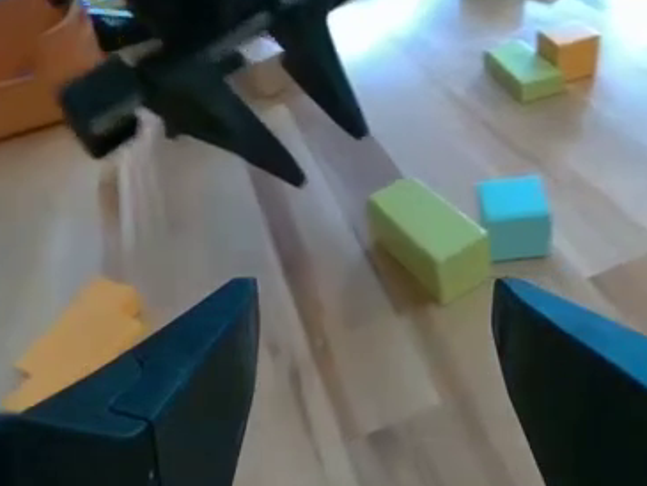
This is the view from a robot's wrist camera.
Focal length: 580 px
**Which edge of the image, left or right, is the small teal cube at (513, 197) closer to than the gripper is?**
Right.

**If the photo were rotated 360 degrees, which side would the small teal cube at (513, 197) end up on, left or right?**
Right.

